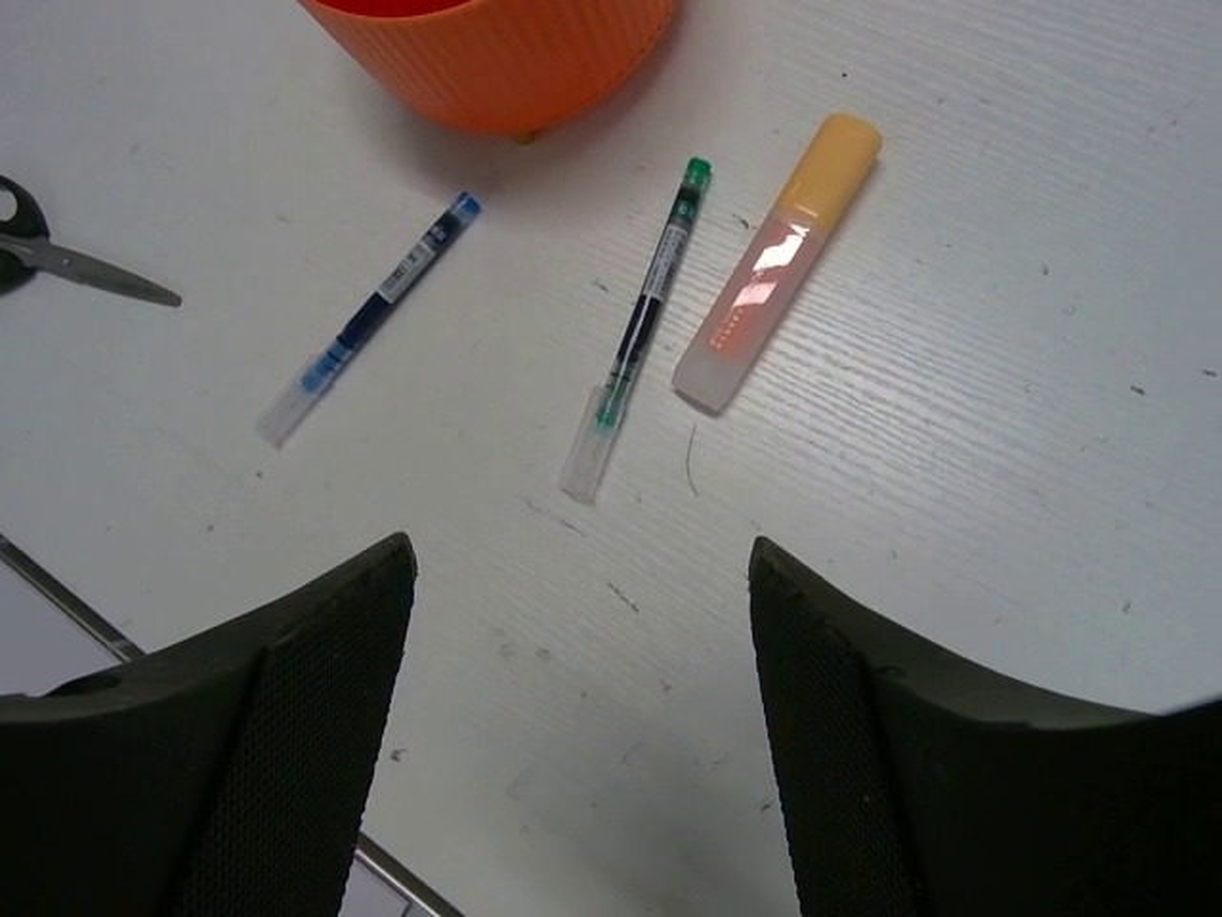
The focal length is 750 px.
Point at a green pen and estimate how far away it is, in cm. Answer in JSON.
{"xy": [608, 402], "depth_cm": 29.6}
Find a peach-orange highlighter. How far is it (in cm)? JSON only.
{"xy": [766, 281], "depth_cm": 27.7}
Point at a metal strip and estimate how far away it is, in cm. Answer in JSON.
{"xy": [392, 874], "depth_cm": 30.7}
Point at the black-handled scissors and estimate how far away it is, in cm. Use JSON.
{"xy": [27, 253], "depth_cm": 38.3}
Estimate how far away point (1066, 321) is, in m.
0.261
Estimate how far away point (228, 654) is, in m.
0.087
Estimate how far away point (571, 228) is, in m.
0.312
